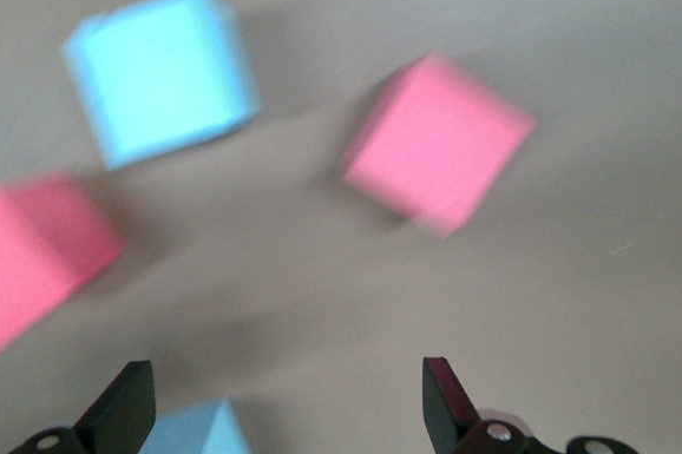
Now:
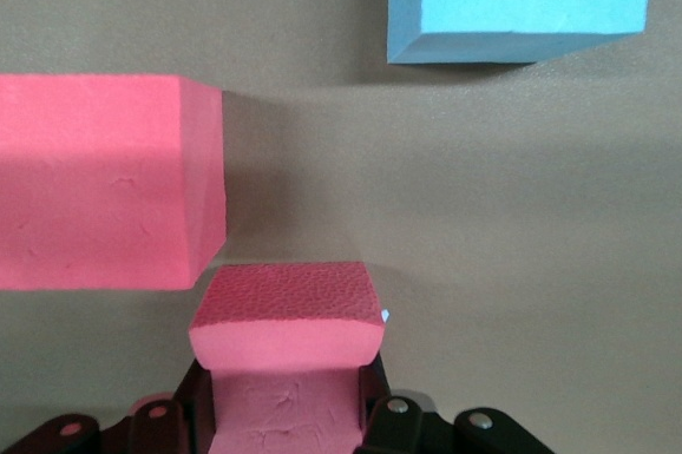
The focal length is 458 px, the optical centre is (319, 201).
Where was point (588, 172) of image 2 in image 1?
[316, 178]
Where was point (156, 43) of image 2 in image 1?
[12, 177]
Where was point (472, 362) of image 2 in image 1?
[286, 322]
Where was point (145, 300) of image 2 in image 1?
[64, 336]
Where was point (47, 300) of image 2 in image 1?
[4, 352]
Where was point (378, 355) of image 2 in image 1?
on the gripper
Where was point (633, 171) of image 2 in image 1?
[346, 169]
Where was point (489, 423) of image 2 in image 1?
on the gripper
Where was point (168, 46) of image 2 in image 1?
[20, 177]
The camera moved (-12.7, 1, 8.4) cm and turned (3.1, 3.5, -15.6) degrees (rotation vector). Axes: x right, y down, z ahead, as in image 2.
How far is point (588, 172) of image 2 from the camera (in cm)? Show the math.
Same point in image 1: (316, 178)
Lens distortion: small
Corrected for the turn = (316, 178) rotated by (-3.1, -3.5, 15.6) degrees = (291, 199)
Disparity in x = 291 - 588 = -297 px
Pixels from centre = 291 - 319 = -28 px
Depth = (focal length * move right - pixels from centre * move ahead) / disparity = (458 * (-12.7) - (-28) * 8.4) / (-297) = (-5816.6 - (-235.2)) / (-297) = -5581.4 / (-297) = 18.8 cm
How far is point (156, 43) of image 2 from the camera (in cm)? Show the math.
Same point in image 1: (12, 177)
Lens distortion: small
Corrected for the turn = (12, 177) rotated by (-3.1, -3.5, 15.6) degrees = (-12, 112)
Disparity in x = -12 - 156 = -168 px
Pixels from centre = -12 - 319 = -331 px
Depth = (focal length * move right - pixels from centre * move ahead) / disparity = (458 * (-12.7) - (-331) * 8.4) / (-168) = (-5816.6 - (-2780.4)) / (-168) = -3036.2 / (-168) = 18.1 cm
